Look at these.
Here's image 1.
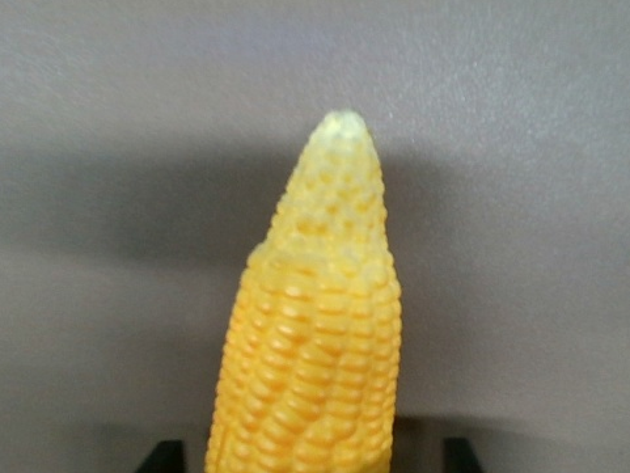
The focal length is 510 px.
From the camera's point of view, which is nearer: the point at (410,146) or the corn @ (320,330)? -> the corn @ (320,330)
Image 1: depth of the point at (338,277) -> 10.6 centimeters
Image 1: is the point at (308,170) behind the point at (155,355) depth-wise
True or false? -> false
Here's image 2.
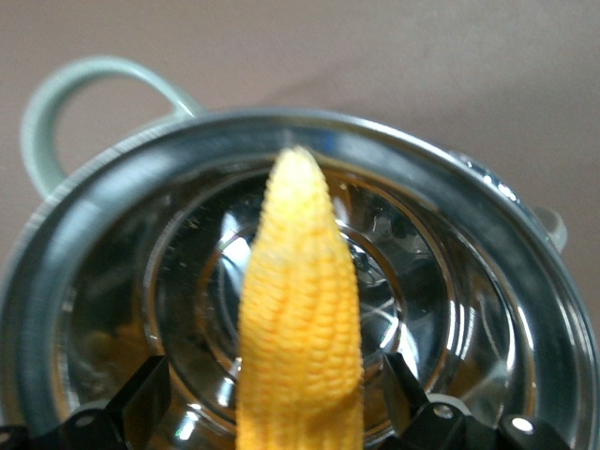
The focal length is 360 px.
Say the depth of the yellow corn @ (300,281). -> 12.1 centimeters
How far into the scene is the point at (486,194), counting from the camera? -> 10.9 centimeters
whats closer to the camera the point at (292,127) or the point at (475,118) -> the point at (292,127)
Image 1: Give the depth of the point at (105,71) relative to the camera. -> 13.9 centimeters
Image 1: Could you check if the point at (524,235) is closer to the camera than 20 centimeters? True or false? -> true
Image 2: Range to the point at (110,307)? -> 18.4 centimeters
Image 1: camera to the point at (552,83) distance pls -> 12.6 centimeters
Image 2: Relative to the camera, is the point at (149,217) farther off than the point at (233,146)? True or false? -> true
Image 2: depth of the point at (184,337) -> 23.3 centimeters
